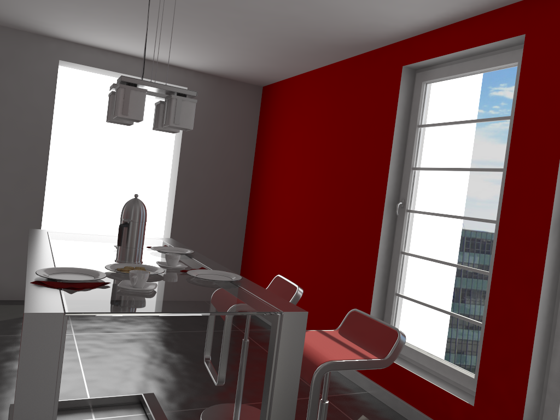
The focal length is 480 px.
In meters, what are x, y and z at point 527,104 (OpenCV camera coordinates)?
(1.34, -0.57, 2.63)

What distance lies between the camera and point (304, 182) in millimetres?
4677

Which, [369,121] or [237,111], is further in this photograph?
[237,111]

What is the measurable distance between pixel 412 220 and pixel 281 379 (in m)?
2.26

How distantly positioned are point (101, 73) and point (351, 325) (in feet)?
13.6

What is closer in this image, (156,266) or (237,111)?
(156,266)

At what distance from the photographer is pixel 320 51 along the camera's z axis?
13.5 ft

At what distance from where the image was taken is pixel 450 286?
3.14 meters

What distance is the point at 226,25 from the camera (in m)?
3.76

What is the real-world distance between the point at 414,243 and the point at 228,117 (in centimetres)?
296

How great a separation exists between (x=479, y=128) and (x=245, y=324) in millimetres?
2997

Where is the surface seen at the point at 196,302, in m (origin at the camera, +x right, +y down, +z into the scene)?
(-0.26, 0.28, 1.48)

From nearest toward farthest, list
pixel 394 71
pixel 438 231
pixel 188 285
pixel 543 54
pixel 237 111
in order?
1. pixel 188 285
2. pixel 543 54
3. pixel 438 231
4. pixel 394 71
5. pixel 237 111

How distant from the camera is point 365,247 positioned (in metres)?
3.75

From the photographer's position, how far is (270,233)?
5220 mm

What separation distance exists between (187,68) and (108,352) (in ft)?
10.2

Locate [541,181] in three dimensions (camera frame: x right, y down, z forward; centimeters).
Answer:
(135, -15, 251)

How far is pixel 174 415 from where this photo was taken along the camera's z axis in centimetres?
283

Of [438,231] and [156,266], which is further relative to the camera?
[438,231]

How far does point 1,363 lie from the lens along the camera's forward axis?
10.7 feet

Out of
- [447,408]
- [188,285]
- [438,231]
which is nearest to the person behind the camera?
[188,285]

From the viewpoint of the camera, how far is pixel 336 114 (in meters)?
4.29

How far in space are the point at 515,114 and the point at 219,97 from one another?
357cm
